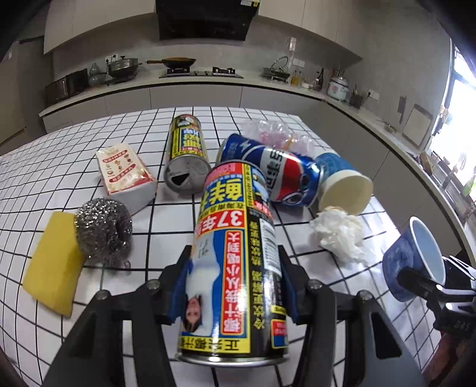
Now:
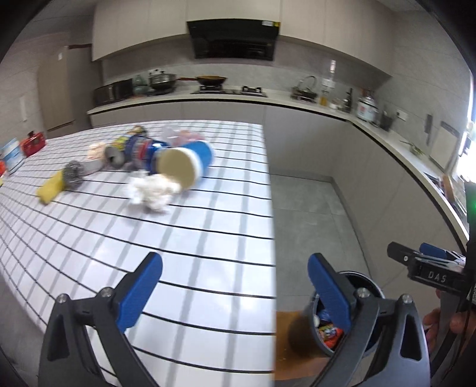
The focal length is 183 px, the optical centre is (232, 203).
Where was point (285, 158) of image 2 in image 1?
hidden
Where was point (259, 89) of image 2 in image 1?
[231, 70]
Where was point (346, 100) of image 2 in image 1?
[317, 80]
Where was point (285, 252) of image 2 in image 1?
hidden
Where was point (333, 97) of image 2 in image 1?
[305, 76]
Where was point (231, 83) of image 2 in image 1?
[198, 64]
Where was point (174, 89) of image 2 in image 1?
[136, 75]
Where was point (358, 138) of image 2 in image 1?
[336, 117]
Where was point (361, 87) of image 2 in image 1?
[331, 67]
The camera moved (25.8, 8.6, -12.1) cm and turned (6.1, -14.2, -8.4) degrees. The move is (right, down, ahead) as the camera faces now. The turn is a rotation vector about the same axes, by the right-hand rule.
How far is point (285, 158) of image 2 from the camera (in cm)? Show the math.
Same point in image 1: hidden, so can't triangulate
Depth ≈ 181.8 cm
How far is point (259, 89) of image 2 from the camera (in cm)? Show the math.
Same point in image 1: (231, 70)
Lens distortion: too large to triangulate
Depth ≈ 161.1 cm
